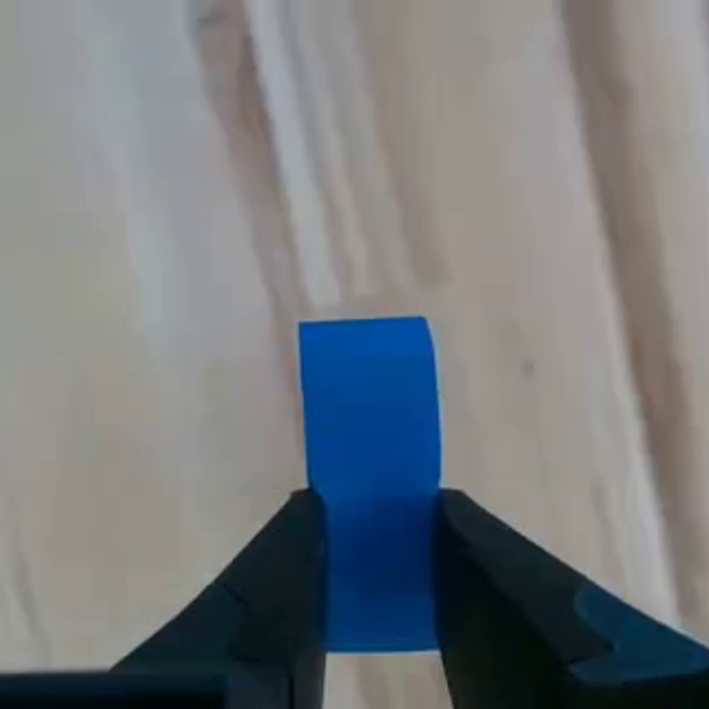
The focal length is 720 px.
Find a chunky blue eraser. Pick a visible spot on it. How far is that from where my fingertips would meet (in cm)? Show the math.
Where the fingertips would meet: at (386, 522), depth ≈ 10.9 cm
Chunky blue eraser: at (364, 357), depth ≈ 10.1 cm
Forward = object depth − fingertip depth = 10.1 − 10.9 = -0.8 cm
Right of the fingertips ≈ -0.4 cm
Down from the fingertips ≈ -2.4 cm
Straight-line distance = √(forward² + right² + down²) = √((-0.8)² + (-0.4)² + (-2.4)²) = 2.6 cm
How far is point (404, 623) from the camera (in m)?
0.100
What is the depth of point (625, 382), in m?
0.203
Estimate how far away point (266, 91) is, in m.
0.191
